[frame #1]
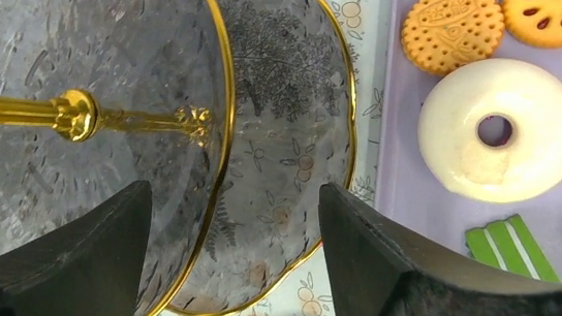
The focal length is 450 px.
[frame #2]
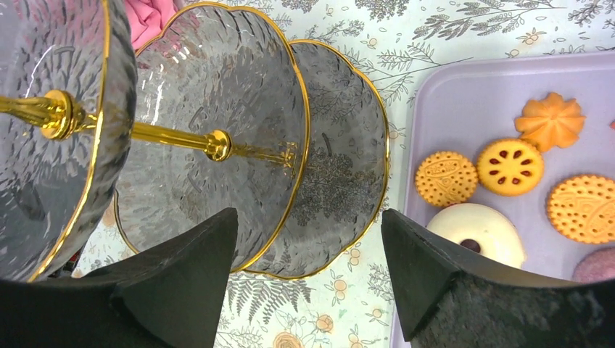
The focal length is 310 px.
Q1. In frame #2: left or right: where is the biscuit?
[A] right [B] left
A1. [A]

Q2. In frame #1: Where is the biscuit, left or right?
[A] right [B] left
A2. [A]

